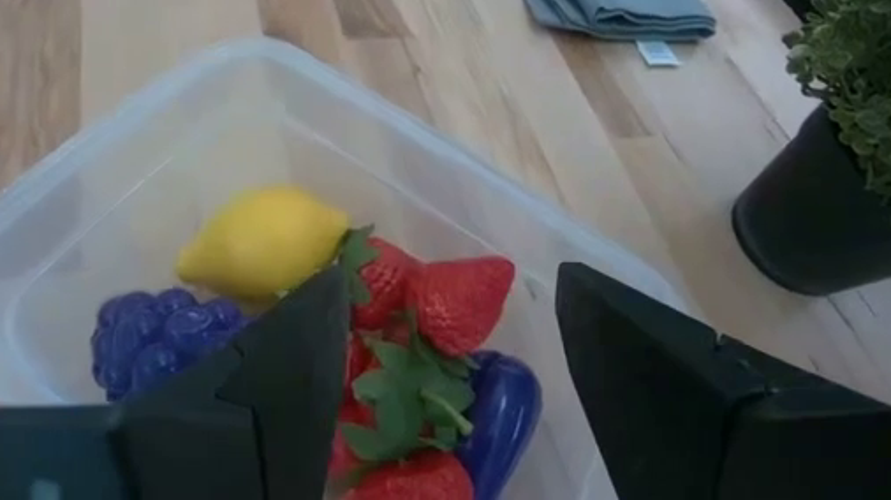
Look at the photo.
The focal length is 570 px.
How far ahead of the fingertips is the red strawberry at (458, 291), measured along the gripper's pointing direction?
64 mm
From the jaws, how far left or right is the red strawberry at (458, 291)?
8 mm right
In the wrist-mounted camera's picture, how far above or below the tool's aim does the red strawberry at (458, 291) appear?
40 mm down
